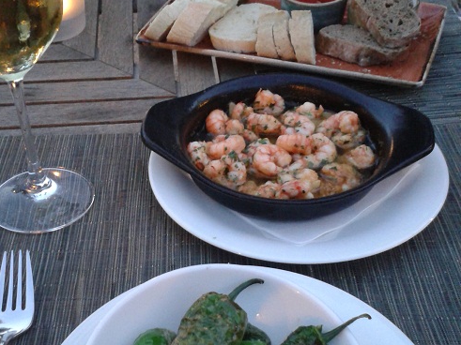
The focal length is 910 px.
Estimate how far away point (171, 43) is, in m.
0.852
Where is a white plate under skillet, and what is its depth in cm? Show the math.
Pixel: (313, 235)
Endpoints: (172, 218), (439, 210)
Size in the image = √((439 − 172)² + (218 − 210)²) = 267 px
True size ≈ 18.0 cm
Depth = focal length × true size ÷ size in the image = 910 × 18.0 ÷ 267 = 61.3 cm
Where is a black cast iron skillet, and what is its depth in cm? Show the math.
Pixel: (373, 112)
Endpoints: (142, 132), (432, 141)
Size in the image = √((432 − 142)² + (141 − 132)²) = 290 px
True size ≈ 21.0 cm
Depth = focal length × true size ÷ size in the image = 910 × 21.0 ÷ 290 = 65.9 cm
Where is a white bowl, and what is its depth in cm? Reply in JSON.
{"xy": [168, 312], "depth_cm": 50.3}
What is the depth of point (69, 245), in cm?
61.7
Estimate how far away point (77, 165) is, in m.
0.696
